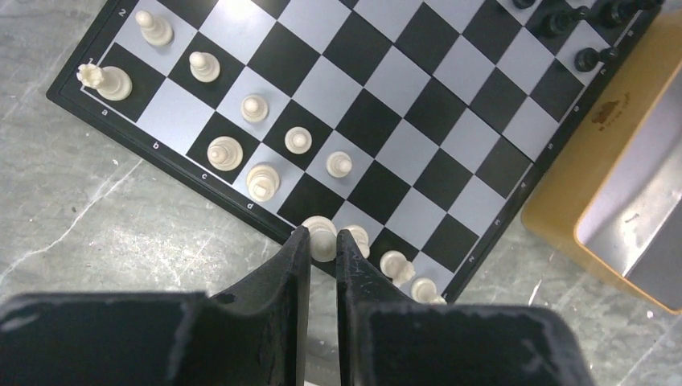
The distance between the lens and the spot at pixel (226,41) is 0.197 metres.
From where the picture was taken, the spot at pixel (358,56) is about 0.210 metres away.
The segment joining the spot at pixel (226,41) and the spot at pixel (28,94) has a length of 0.119 metres.
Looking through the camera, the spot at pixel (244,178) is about 0.210 metres away.
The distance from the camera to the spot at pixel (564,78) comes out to 0.236 metres.
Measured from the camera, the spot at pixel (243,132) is 0.205 metres away.
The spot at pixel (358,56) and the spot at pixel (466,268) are 0.160 metres apart.
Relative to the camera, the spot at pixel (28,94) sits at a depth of 0.199 metres.
